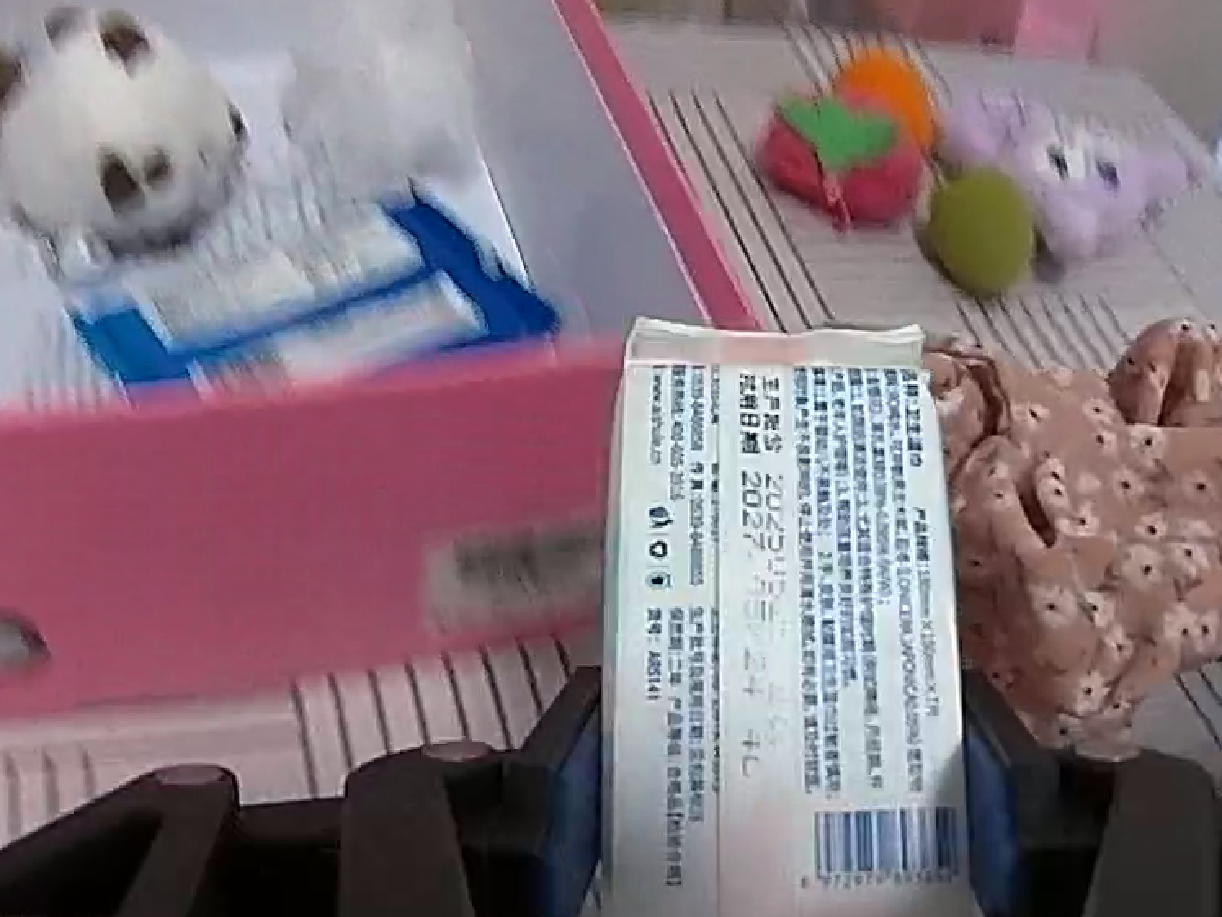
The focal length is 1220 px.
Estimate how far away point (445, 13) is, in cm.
45.6
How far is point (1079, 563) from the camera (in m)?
0.166
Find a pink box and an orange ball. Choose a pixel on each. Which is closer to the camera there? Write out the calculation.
Pink box: at (131, 548), depth ≈ 22.2 cm
Orange ball: at (884, 84), depth ≈ 50.0 cm
Depths: 22.2 < 50.0
Closer to the camera: pink box
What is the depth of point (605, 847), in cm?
12.9
